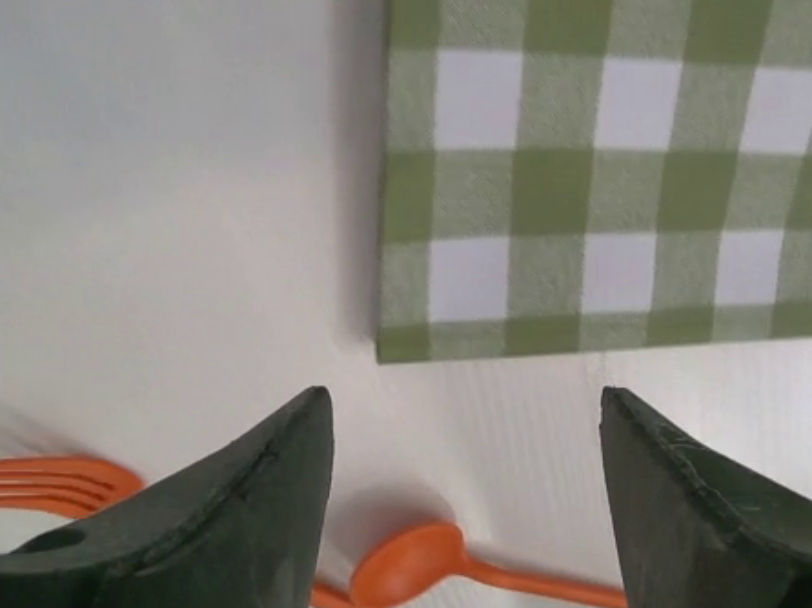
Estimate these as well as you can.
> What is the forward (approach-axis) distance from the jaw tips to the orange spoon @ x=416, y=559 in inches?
Around 0.4 inches forward.
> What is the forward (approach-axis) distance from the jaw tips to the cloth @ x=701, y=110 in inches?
Around 3.8 inches forward.
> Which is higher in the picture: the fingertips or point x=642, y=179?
Point x=642, y=179 is higher in the picture.
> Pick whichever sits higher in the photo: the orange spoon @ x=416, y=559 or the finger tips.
The finger tips are higher in the photo.
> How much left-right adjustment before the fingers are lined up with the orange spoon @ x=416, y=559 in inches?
Looks like 0.7 inches to the left.
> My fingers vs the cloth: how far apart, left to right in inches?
Looks like 2.7 inches to the right.
